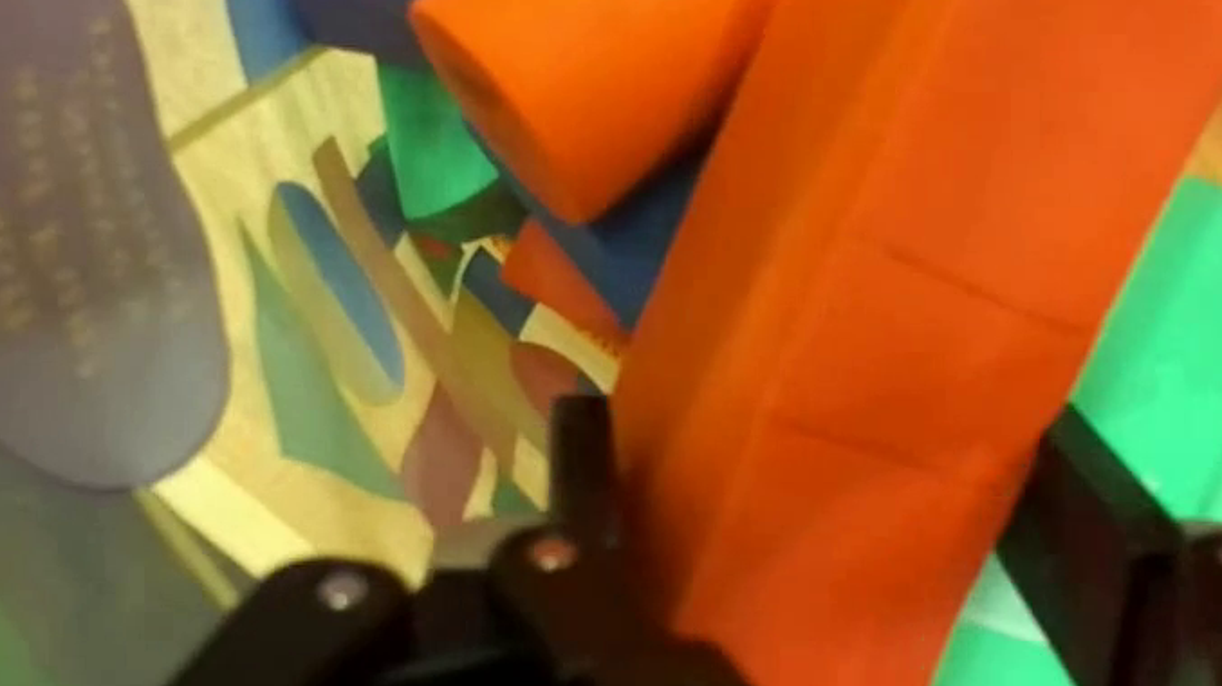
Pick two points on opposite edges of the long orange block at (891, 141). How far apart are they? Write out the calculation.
True span ≈ 4.8 cm
Edge pixels: (748, 74), (1134, 254)
Apparent span = sqrt((1134 - 748)^2 + (254 - 74)^2) = 426 px
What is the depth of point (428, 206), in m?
0.249
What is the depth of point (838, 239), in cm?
13.5
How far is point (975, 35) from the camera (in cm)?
13.1
